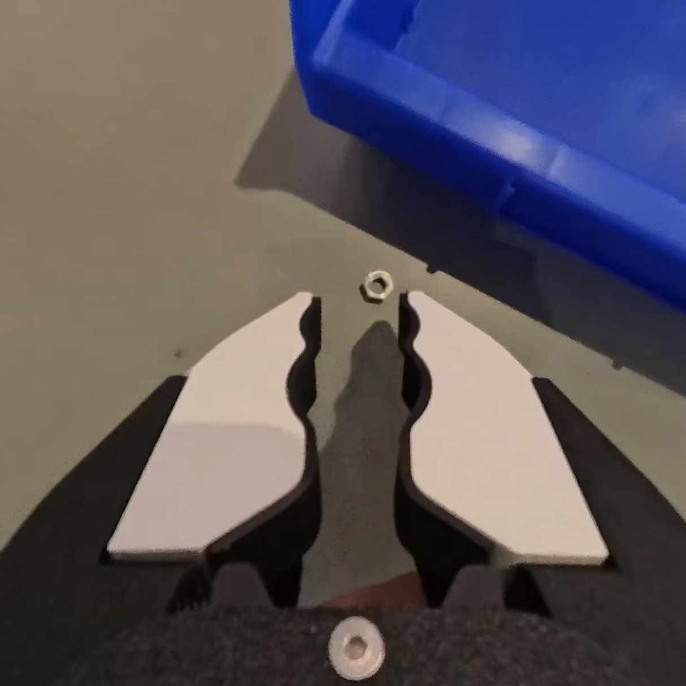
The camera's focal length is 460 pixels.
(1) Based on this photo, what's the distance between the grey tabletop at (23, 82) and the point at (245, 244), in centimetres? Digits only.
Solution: 10.0
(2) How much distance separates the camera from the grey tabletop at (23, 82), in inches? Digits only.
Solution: 6.6
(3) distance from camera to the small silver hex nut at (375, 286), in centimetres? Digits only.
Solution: 16.6
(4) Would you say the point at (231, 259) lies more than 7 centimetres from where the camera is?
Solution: Yes
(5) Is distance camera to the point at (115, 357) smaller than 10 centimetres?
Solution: No
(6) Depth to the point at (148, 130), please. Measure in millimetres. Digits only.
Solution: 168
